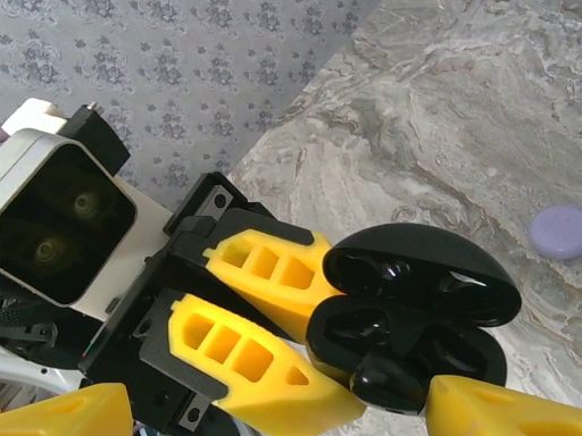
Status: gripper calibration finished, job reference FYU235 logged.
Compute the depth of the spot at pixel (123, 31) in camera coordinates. About 60.0 cm
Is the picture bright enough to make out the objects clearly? Yes, it's well lit
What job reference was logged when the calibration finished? The job reference logged was FYU235.
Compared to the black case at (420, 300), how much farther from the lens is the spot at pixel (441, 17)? About 51.5 cm
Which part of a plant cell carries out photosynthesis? The chloroplast
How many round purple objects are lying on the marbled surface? There is one round purple object on the surface.
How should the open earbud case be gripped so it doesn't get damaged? Hold it gently by its lower body and avoid straining the hinged lid.
